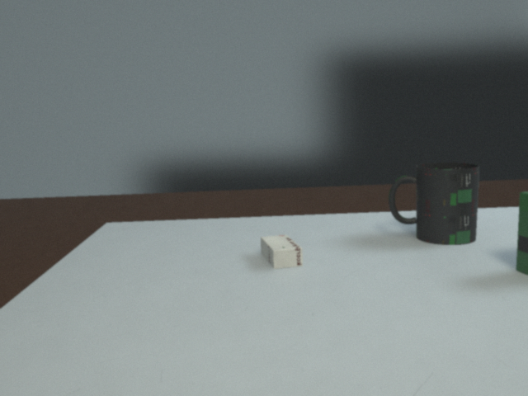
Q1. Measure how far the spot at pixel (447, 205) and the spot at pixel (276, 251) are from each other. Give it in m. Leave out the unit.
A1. 0.268

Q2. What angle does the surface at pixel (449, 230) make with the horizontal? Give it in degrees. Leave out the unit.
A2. 89

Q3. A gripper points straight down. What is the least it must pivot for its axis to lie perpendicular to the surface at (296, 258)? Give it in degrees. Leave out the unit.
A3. 90

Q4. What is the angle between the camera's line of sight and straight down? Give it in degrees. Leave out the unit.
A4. 80

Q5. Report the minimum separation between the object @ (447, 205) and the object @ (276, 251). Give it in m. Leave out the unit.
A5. 0.175

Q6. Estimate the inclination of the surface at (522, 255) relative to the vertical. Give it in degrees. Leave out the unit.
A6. 0

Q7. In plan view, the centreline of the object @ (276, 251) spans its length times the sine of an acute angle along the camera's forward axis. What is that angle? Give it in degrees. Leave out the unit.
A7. 77

